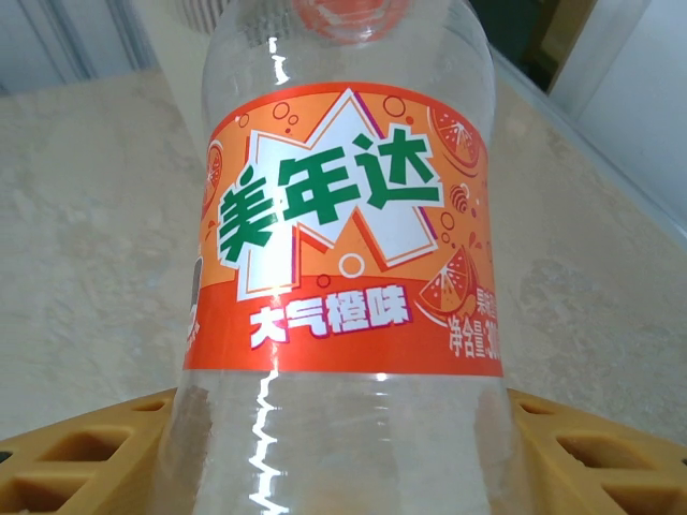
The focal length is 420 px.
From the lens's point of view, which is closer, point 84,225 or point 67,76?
point 84,225

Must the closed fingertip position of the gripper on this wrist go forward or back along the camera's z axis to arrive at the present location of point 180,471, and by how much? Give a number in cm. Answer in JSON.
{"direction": "back", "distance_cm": 3.6}

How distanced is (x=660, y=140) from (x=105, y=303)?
2.086 ft

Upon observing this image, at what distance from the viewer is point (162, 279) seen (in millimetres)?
379

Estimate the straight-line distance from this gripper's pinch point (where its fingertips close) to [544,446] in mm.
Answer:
42

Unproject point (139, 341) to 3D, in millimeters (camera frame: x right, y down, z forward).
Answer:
(-165, 71, 345)

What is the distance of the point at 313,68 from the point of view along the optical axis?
6.8cm

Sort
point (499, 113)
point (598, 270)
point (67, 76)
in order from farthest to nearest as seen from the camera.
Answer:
point (67, 76), point (499, 113), point (598, 270)

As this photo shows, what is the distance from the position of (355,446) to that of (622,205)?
1.671 ft

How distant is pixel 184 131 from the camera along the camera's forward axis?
0.491 meters

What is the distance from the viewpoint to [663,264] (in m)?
0.410

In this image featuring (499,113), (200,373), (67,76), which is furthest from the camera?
(67,76)

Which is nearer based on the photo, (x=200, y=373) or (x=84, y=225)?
(x=200, y=373)

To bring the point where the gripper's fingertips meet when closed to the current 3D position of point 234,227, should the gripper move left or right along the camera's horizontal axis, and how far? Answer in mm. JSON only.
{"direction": "left", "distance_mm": 17}

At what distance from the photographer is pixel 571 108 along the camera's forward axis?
0.613 metres

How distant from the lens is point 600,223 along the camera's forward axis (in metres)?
0.437

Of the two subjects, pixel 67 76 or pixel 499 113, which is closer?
pixel 499 113

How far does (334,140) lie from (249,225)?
0.017 metres

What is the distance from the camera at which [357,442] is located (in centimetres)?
5.0

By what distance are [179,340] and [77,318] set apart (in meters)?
0.092

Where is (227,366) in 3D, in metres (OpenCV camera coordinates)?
(-0.015, 0.015, 0.056)

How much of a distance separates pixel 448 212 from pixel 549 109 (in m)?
0.577

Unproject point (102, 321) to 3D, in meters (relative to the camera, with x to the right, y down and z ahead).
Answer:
(-0.201, 0.056, 0.354)

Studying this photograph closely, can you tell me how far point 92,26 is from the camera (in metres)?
0.554

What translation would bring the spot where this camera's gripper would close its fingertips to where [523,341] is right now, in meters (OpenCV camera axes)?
(0.154, 0.040, 0.264)

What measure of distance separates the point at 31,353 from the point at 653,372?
0.507m

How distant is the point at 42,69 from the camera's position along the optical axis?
22.42 inches
